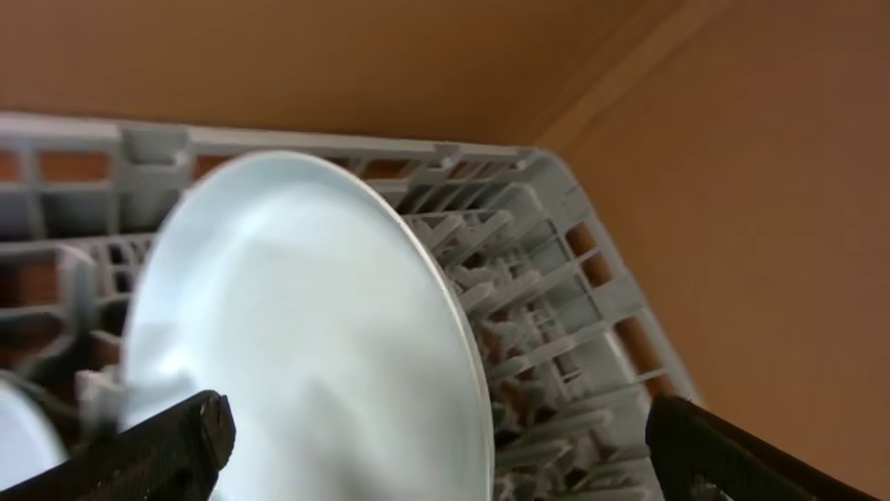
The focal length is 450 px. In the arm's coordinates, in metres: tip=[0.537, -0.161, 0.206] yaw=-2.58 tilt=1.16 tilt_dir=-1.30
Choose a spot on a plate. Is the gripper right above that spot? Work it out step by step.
Plate: at (308, 350)
Going straight down, the gripper lands at: (275, 487)
Gap right in the image ~ -0.007 m, after correcting for the viewing angle (in raw pixels, the point is right of the landing spot)
Gap up in the image ~ 0.042 m
Image right, in the arm's axes = (cos(yaw), sin(yaw)) = (cos(-2.58), sin(-2.58)) = (-0.846, -0.533)
Image up, in the arm's axes = (-sin(yaw), cos(yaw)) = (0.533, -0.846)
Move = gap right * image right + gap up * image up = -0.007 * (-0.846, -0.533) + 0.042 * (0.533, -0.846) = (0.028, -0.032) m
Target = tip + move = (0.537, -0.161) + (0.028, -0.032) = (0.565, -0.193) m
Distance to move = sqrt(0.028**2 + (-0.032)**2) = 0.043 m
Lined up (within 0.02 m)? 0.043 >= 0.02, so no
